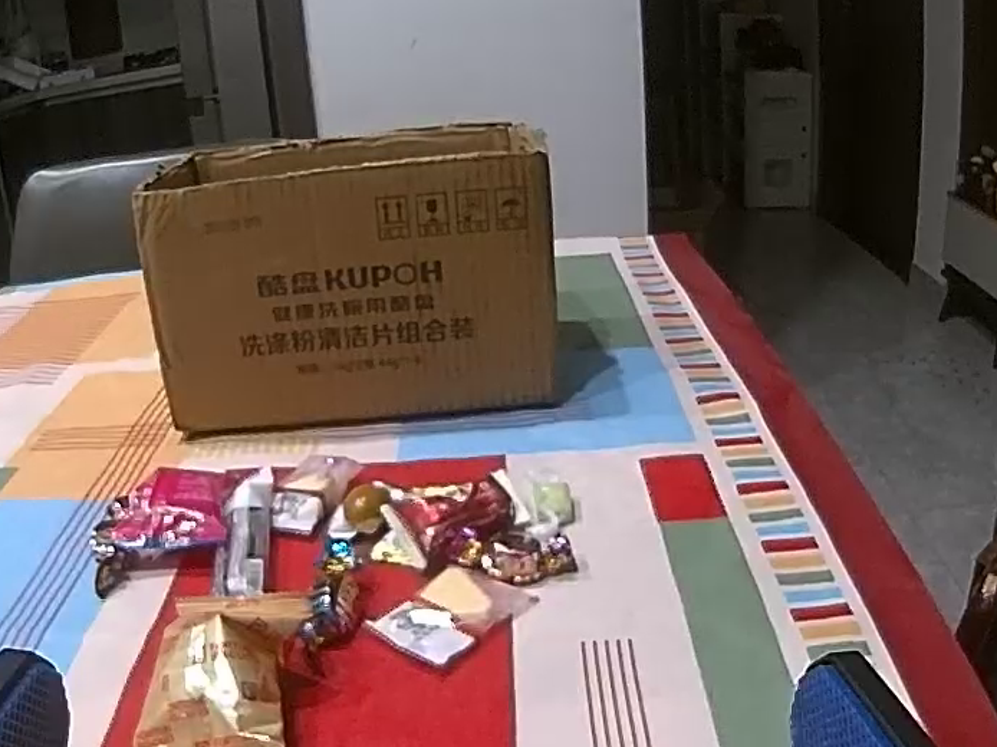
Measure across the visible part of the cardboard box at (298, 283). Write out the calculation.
Real size ~ 23.1 cm
Edge pixels: (149, 298), (552, 260)
Size in pixels = sqrt((552 - 149)**2 + (298 - 260)**2) = 405 px
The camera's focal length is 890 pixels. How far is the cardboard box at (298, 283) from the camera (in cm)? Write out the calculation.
Depth = focal length * real size / size in pixels = 890 * 23.1 / 405 = 50.8 cm
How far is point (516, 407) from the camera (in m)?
0.53
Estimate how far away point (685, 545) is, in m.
0.39
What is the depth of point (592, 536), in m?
0.41
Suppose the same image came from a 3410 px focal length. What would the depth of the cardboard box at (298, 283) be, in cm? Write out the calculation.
Depth = focal length * real size / size in pixels = 3410 * 23.1 / 405 = 194.5 cm
